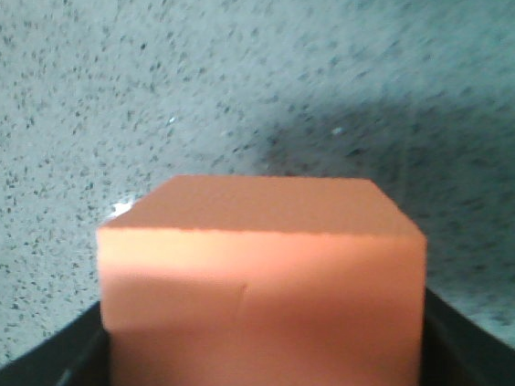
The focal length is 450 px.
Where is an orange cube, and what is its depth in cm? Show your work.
Location: (257, 289)
Edge pixels: (101, 289), (424, 289)
Size in the image = 424 - 101 = 323 px
Real size ≈ 5.7 cm
Distance from the camera = focal length × real size / size in the image = 450 × 5.7 / 323 = 7.9 cm
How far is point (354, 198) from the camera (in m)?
0.10
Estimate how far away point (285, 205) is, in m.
0.10
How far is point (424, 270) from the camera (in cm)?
7.8
